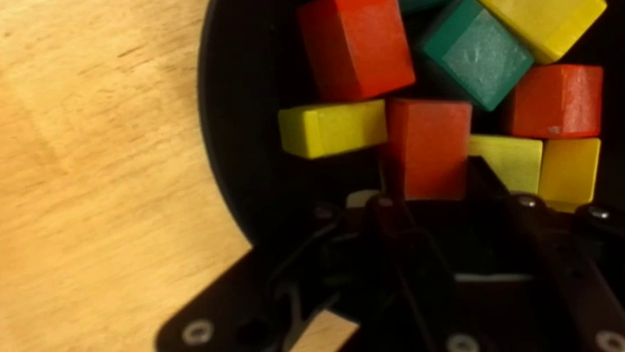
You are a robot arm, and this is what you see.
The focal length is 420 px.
Give me the width of the red block, please. Answer in mm. Format: JSON
Answer:
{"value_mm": 31}
What's the z-distance of the black bowl from the camera? Answer in mm. Format: JSON
Answer:
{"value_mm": 150}
Between the red block located at (433, 150) and the black bowl located at (241, 86), how far is it? Answer in mm. Format: JSON
Answer:
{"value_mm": 74}
How far away does the red block sit from the point where this was shot? Answer in mm. Format: JSON
Answer:
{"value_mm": 155}
